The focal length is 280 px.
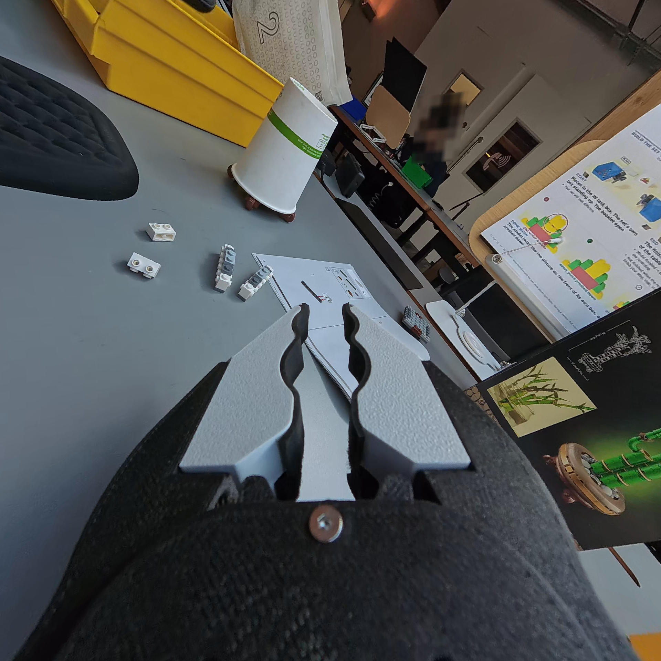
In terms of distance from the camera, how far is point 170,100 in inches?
12.94

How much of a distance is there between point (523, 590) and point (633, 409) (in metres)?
0.357

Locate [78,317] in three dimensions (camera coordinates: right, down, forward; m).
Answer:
(-0.135, -0.007, 0.149)

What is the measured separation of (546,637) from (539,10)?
5.628 m

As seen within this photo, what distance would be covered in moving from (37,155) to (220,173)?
0.633 ft

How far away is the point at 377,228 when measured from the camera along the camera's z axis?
651mm

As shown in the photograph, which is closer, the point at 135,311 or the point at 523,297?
the point at 135,311

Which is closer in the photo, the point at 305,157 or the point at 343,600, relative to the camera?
the point at 343,600

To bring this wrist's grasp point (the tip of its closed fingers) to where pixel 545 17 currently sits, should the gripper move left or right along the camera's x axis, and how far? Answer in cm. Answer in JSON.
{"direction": "right", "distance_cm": 255.6}

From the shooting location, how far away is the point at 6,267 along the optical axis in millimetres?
142

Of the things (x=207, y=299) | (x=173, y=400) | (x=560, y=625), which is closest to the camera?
(x=560, y=625)

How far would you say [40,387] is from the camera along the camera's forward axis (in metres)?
0.123

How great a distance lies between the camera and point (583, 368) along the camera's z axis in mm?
303

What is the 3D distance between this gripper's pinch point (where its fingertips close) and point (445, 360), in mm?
338

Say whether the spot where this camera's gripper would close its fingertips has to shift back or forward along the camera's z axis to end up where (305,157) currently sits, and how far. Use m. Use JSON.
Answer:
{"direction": "forward", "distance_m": 0.151}

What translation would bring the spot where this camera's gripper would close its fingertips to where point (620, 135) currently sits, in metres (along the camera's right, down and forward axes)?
(0.411, -0.262, 0.239)

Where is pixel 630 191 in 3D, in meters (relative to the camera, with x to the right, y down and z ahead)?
(0.416, -0.192, 0.384)

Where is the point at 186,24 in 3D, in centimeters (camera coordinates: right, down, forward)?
(-14.3, -30.5, 27.6)

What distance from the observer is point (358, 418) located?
0.246 feet

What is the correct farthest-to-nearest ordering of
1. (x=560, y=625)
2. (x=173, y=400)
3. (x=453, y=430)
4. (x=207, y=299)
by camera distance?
(x=207, y=299)
(x=173, y=400)
(x=453, y=430)
(x=560, y=625)

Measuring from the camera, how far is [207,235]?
0.836 ft

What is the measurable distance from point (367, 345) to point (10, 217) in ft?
0.702

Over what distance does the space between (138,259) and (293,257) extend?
0.173m

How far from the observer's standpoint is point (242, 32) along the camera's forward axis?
436 mm

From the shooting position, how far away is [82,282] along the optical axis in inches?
6.32

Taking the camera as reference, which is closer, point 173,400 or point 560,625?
point 560,625

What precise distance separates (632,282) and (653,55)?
15.363 feet
